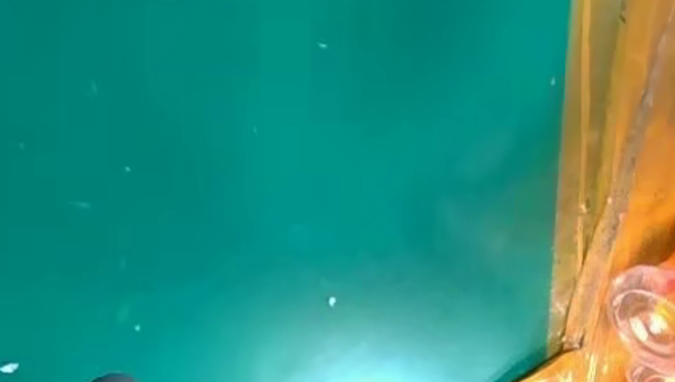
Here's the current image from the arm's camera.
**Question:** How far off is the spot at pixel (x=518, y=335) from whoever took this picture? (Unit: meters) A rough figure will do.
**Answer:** roughly 0.39 m

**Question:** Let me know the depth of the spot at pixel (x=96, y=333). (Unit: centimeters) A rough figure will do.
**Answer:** roughly 22 cm

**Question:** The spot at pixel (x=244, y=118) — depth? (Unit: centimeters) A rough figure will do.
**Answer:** roughly 22 cm

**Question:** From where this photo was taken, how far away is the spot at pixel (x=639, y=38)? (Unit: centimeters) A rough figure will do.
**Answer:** roughly 32 cm

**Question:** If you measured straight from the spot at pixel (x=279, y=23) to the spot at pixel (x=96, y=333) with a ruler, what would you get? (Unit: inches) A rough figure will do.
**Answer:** roughly 5 in

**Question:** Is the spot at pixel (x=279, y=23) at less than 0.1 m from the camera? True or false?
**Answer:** false

